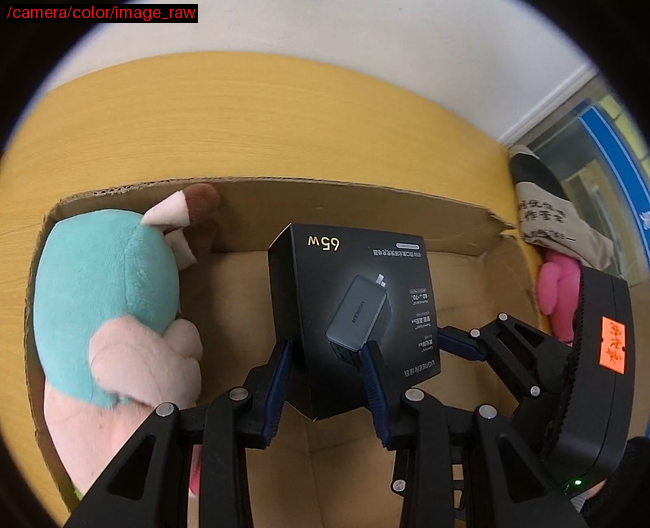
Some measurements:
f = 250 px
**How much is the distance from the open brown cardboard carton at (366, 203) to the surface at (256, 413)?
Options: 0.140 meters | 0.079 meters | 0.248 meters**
0.140 meters

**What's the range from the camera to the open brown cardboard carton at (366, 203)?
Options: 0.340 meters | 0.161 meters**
0.161 meters

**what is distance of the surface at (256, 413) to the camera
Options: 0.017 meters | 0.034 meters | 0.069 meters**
0.069 meters

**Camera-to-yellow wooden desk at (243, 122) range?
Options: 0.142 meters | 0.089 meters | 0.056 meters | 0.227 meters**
0.227 meters

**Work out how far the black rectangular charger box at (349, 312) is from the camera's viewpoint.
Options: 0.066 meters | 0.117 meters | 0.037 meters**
0.117 meters

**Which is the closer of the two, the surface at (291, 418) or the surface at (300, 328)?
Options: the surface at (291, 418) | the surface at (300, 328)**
the surface at (300, 328)

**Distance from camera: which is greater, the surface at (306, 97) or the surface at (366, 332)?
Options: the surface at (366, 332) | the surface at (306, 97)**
the surface at (306, 97)

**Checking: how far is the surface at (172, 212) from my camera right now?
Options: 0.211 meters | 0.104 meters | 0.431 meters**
0.104 meters

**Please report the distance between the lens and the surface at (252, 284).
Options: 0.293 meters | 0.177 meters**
0.177 meters

